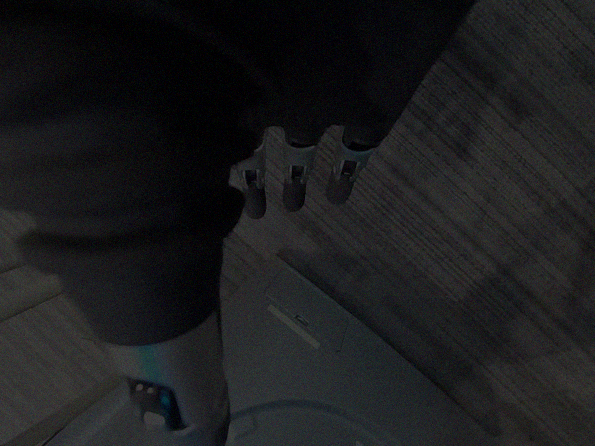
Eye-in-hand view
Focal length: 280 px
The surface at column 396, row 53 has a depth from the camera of 0.063m.
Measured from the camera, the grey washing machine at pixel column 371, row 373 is 0.478m away.
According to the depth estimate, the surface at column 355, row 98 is 0.073m from the camera.
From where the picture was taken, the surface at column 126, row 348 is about 0.057m away.
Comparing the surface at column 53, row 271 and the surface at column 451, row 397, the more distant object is the surface at column 451, row 397.
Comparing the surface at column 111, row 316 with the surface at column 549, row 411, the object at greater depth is the surface at column 549, row 411.
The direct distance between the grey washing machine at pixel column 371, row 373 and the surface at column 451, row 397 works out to 0.215m.
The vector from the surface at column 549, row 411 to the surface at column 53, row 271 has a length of 0.747m.
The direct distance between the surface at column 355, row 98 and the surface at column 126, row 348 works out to 0.079m.
